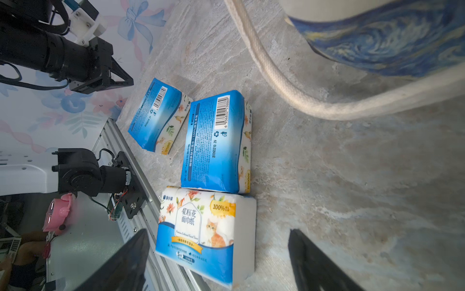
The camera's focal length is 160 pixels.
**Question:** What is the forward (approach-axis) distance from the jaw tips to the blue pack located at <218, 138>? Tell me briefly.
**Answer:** 14.5 centimeters ahead.

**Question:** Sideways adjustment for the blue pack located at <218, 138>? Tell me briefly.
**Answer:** 0.7 centimeters left, more or less.

